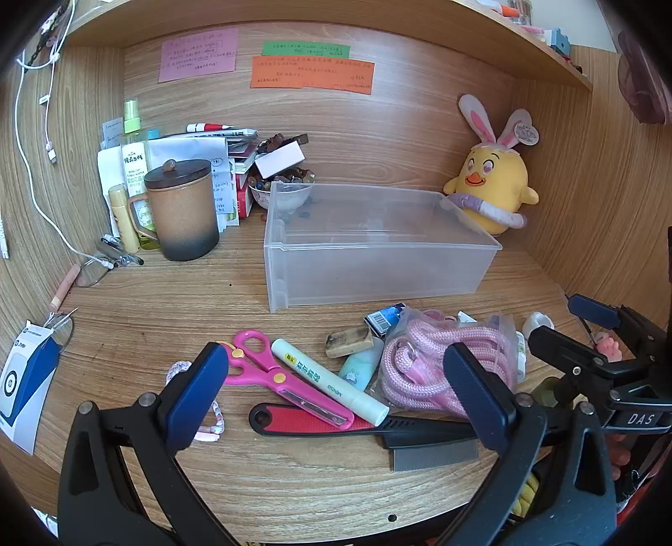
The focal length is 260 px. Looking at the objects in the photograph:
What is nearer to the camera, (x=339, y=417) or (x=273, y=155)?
(x=339, y=417)

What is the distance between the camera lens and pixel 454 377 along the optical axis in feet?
0.299

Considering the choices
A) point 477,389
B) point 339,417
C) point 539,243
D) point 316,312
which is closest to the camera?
point 477,389

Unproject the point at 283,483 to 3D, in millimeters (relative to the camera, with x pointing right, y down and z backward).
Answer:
(-34, 138, -123)

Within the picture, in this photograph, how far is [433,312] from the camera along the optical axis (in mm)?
236

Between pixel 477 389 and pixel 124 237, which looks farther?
pixel 124 237

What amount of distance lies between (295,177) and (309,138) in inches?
3.29

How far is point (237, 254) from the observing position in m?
0.318

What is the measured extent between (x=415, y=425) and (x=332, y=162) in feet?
1.413

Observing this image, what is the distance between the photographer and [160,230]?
0.861 feet

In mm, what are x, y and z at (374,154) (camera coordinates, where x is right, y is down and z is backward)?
(73, -220, -447)

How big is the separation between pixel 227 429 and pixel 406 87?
541mm

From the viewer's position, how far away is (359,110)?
1.287ft

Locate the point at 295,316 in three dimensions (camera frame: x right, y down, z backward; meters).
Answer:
(-0.040, 0.044, -0.247)

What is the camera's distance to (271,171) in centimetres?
36.5

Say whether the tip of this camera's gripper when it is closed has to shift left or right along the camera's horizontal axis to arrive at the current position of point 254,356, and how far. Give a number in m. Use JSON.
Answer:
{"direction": "left", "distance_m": 0.064}

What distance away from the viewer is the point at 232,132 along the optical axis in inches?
11.76

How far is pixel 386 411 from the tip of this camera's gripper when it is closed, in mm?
65

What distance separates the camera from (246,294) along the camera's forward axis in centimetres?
26.3

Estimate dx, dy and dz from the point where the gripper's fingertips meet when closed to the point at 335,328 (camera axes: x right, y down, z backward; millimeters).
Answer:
(0, 19, -109)

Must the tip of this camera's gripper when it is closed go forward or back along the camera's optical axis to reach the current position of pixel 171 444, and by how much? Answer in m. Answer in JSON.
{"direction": "back", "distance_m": 0.078}

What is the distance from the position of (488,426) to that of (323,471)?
0.407 ft

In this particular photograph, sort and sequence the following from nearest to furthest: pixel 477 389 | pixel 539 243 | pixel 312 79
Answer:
1. pixel 477 389
2. pixel 312 79
3. pixel 539 243

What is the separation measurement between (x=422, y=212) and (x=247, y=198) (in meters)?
0.274

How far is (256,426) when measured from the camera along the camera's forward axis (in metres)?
0.144

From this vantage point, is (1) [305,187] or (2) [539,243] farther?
(2) [539,243]

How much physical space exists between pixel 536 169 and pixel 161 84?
71.3 cm
